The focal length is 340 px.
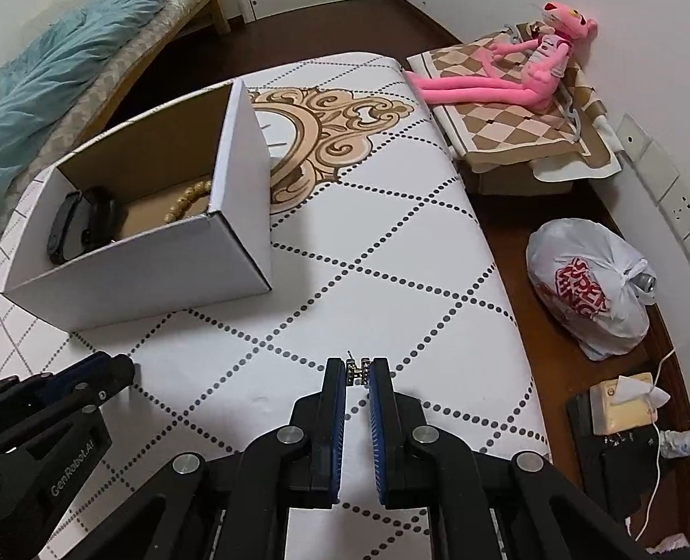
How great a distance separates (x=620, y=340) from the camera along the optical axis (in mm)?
454

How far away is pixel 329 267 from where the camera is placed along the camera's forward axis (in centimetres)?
18.8

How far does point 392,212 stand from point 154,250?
0.13 metres

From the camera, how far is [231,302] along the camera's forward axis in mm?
186

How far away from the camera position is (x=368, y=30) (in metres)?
1.36

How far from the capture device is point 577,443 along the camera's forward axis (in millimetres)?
450

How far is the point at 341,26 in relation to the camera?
1.44m

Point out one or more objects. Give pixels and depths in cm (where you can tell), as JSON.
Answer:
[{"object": "small metallic earring", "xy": [359, 369]}, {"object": "checkered cloth", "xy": [513, 129], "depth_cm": 54.1}, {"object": "box", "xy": [151, 272], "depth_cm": 14.7}, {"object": "tablecloth", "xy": [414, 239], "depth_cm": 18.9}, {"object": "bead bracelet", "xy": [189, 198]}]

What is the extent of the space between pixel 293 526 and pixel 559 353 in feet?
2.00

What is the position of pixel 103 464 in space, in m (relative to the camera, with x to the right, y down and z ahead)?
(-0.150, 0.113, 0.145)

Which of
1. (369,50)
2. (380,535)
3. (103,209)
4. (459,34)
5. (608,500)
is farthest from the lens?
(369,50)

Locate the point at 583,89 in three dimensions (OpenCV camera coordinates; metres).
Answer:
(0.503, -0.410, 0.500)

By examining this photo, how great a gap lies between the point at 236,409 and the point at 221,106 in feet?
0.61

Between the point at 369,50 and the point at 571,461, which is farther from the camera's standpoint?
the point at 369,50

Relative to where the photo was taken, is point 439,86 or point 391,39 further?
point 391,39

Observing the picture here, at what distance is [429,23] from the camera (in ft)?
4.10

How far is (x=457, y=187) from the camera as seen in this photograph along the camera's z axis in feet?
0.67

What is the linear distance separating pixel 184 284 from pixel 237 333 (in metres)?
0.04
